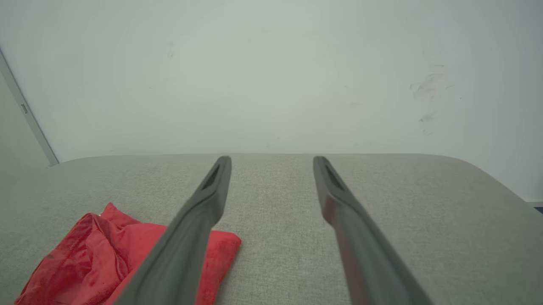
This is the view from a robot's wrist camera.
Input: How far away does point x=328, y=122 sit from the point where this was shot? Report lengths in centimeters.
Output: 64.2cm
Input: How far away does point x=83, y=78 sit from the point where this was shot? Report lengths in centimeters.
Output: 72.3cm
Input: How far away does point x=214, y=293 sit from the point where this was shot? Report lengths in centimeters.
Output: 19.5cm
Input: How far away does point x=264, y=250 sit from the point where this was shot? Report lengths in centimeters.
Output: 24.8cm
